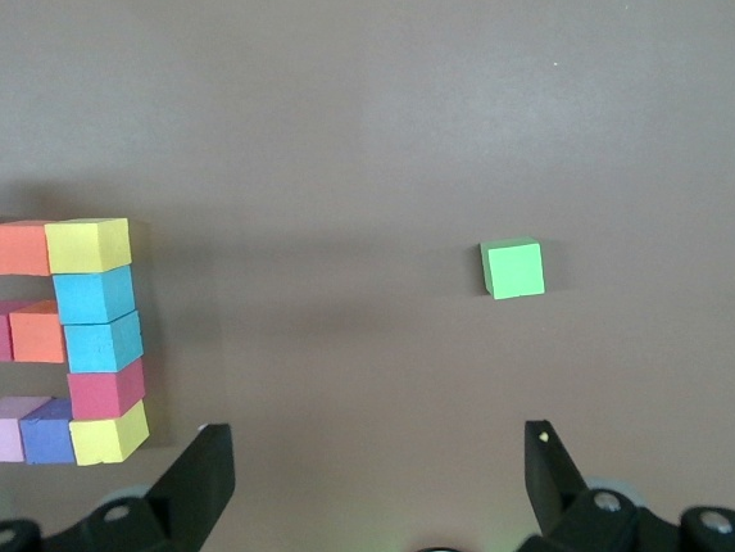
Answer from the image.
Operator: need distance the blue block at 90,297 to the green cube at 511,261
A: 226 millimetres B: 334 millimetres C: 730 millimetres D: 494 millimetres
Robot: D
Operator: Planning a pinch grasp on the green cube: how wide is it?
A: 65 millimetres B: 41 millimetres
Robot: A
